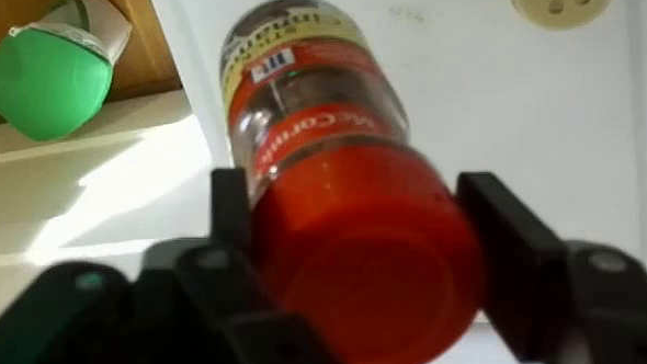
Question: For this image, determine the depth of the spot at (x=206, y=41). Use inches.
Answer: About 19.7 in.

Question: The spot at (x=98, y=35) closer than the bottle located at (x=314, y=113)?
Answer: No.

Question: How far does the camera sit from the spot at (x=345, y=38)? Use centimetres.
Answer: About 20.0 cm.

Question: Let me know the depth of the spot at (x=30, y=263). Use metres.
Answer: About 1.316 m.

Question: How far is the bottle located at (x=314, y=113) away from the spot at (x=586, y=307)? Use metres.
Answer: About 0.070 m.

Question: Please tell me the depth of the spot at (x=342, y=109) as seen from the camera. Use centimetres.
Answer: About 16.8 cm.

